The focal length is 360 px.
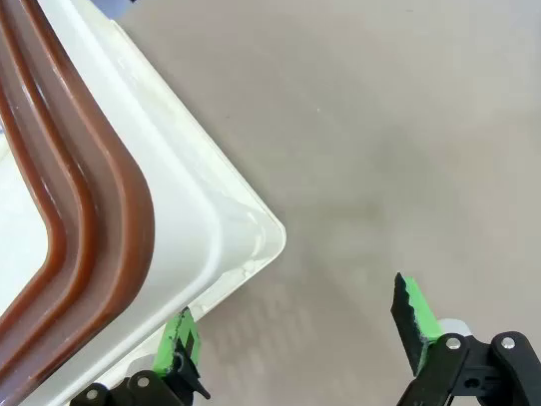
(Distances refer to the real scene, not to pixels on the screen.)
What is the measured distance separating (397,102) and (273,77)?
0.303 feet

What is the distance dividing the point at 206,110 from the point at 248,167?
55 millimetres

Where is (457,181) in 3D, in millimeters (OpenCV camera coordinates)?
(131, -16, 231)

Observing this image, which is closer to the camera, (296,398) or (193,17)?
(296,398)

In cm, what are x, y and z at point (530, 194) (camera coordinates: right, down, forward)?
(19.3, -0.8, 22.0)

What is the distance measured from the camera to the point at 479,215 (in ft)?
0.741

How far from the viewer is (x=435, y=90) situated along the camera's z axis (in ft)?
0.783

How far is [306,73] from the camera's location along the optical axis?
25.5 cm

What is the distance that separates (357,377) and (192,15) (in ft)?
1.024

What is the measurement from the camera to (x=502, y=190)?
22.4 centimetres

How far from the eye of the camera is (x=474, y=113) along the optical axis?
9.16 inches

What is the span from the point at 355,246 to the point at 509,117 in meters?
0.157

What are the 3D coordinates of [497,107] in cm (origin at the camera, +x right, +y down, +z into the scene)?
(17.2, -7.3, 23.0)

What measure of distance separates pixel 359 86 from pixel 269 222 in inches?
4.65

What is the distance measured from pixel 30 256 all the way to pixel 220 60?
24.0cm

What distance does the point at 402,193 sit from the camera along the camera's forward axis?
9.29 inches

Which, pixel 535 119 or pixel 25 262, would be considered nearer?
pixel 535 119

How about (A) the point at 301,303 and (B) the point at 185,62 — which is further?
(B) the point at 185,62

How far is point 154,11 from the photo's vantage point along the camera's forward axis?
28.0 centimetres

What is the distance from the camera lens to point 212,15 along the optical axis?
27.2 centimetres

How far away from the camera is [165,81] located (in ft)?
0.884
